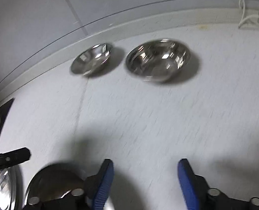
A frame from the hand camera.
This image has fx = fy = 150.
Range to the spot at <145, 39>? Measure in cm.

39.8

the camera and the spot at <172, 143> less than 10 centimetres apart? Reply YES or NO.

NO

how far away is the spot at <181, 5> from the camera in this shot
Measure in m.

0.347

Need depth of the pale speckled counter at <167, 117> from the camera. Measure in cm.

23.1

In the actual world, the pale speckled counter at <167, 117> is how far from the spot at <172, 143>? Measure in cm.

4.4

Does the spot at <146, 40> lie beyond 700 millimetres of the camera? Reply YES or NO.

NO

